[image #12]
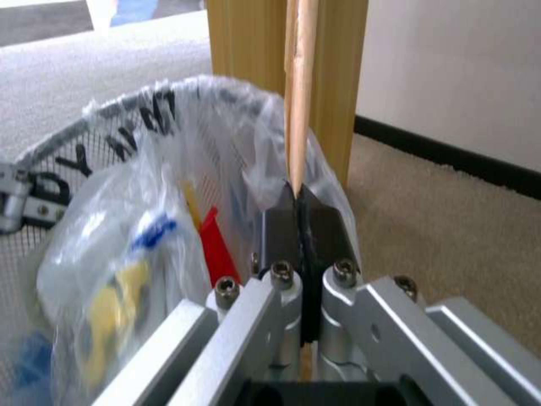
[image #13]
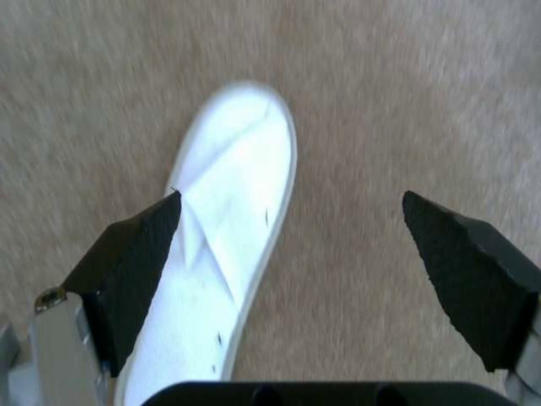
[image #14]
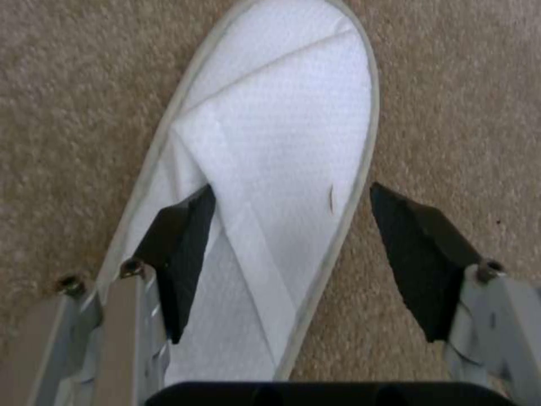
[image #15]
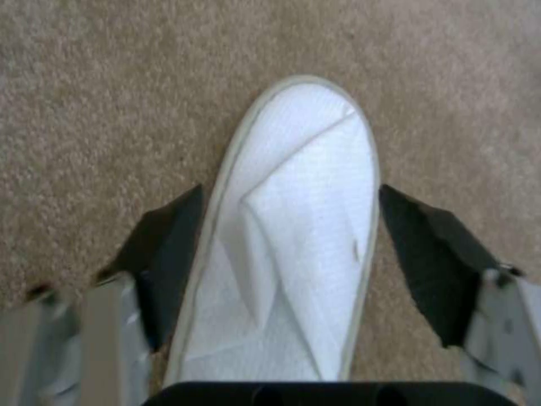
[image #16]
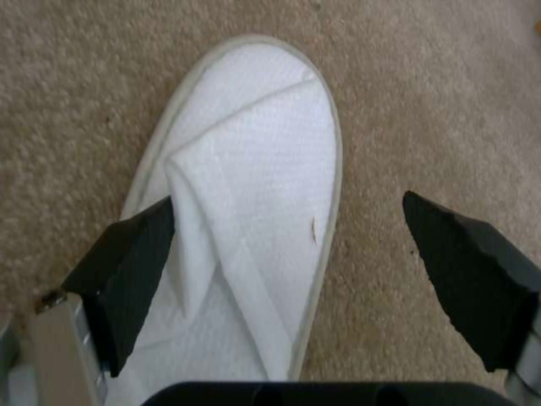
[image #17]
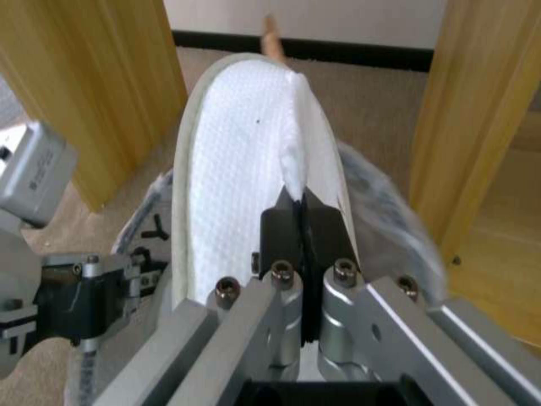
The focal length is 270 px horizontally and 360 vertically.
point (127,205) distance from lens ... 63.4 cm
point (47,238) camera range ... 59.4 cm
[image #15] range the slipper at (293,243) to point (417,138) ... 17.0 cm
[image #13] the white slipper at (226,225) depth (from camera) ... 24.7 cm
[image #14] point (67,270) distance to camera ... 12.7 cm
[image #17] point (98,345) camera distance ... 18.6 cm
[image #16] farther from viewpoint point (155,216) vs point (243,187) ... point (243,187)
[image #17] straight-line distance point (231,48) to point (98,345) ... 88.5 cm
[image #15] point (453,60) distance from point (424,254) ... 33.0 cm
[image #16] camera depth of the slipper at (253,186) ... 14.6 cm
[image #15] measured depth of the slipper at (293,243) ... 17.3 cm
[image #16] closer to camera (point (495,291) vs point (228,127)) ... point (495,291)
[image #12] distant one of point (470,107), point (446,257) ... point (470,107)
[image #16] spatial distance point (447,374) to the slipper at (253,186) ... 16.1 cm
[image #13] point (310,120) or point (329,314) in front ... point (329,314)
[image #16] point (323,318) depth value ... 15.9 cm
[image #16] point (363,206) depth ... 20.2 cm
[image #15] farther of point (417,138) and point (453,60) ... point (453,60)
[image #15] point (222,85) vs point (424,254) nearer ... point (424,254)
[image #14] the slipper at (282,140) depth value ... 14.7 cm
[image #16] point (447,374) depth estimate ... 18.2 cm
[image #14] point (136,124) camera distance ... 14.9 cm
